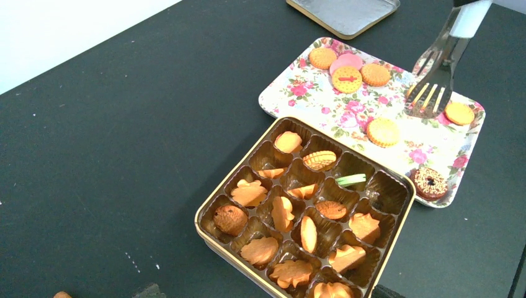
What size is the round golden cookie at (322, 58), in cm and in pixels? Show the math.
Real span ≈ 4.8 cm
Opposite edges: (309, 58), (336, 58)
Span in pixels = 336 - 309 = 27 px
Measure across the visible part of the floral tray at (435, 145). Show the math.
Real span ≈ 29.8 cm
Opposite edges: (278, 77), (467, 161)
Span in pixels = √((467 - 278)² + (161 - 77)²) = 207 px
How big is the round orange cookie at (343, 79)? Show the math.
Real span ≈ 4.8 cm
Opposite edges: (332, 79), (361, 79)
Span in pixels = 361 - 332 = 29 px
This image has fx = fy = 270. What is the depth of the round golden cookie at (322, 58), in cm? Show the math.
Depth = focal length · real span / span in pixels = 270 · 4.8 / 27 = 48.0 cm
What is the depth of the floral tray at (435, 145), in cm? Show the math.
Depth = focal length · real span / span in pixels = 270 · 29.8 / 207 = 38.9 cm
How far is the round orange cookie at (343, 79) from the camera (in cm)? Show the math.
Depth = focal length · real span / span in pixels = 270 · 4.8 / 29 = 44.7 cm
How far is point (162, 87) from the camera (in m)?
0.445
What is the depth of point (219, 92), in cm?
44.1
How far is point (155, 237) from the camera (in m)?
0.318
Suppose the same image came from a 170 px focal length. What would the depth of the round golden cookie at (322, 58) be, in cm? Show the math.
Depth = focal length · real span / span in pixels = 170 · 4.8 / 27 = 30.2 cm
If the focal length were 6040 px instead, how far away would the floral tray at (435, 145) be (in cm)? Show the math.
Depth = focal length · real span / span in pixels = 6040 · 29.8 / 207 = 869.5 cm
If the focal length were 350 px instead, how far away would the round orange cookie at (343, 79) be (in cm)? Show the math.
Depth = focal length · real span / span in pixels = 350 · 4.8 / 29 = 57.9 cm
